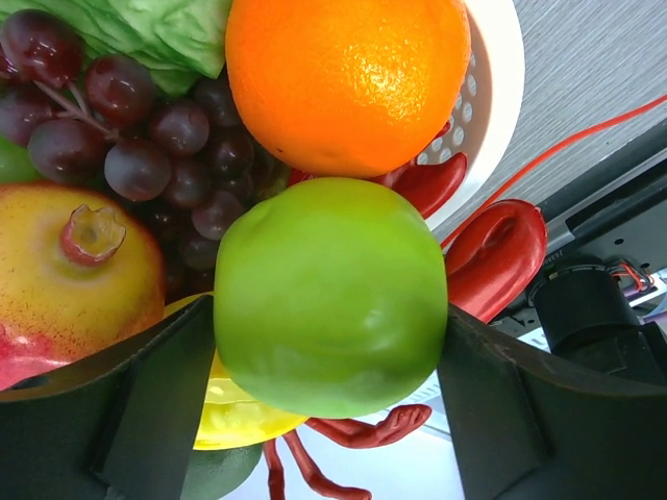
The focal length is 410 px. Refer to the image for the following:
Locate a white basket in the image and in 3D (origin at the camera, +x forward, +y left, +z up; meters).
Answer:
(495, 83), at (0.144, -0.057, 0.060)

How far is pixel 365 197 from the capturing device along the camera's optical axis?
12.0 cm

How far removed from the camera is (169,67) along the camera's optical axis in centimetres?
13.8

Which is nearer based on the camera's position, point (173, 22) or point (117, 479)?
point (117, 479)

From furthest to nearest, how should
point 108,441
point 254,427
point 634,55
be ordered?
point 634,55 > point 254,427 > point 108,441

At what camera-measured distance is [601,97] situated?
233 millimetres

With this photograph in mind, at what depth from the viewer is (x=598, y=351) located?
0.811 ft

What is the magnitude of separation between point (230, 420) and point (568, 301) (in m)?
0.26

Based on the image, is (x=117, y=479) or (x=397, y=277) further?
(x=397, y=277)

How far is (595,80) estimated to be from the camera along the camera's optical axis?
226 millimetres

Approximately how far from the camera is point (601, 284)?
29.8 centimetres

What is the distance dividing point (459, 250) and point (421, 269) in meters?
0.06

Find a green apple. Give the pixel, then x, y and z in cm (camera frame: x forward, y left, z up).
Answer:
(328, 297), at (10.6, 0.1, -1.2)

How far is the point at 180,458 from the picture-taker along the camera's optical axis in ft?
0.35

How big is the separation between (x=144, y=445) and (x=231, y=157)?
0.348ft

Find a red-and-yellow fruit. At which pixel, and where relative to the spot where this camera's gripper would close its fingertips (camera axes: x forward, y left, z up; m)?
(73,260), offset (-0.032, 0.072, 0.016)

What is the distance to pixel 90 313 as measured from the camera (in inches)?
4.75

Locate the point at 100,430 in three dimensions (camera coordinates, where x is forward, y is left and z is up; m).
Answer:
(0.070, 0.040, -0.031)

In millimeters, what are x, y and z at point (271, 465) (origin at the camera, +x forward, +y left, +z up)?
(251, 39, -131)

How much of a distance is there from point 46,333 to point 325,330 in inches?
3.13

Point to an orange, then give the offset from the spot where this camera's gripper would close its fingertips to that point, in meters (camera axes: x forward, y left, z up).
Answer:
(349, 78), offset (-0.042, -0.007, 0.064)
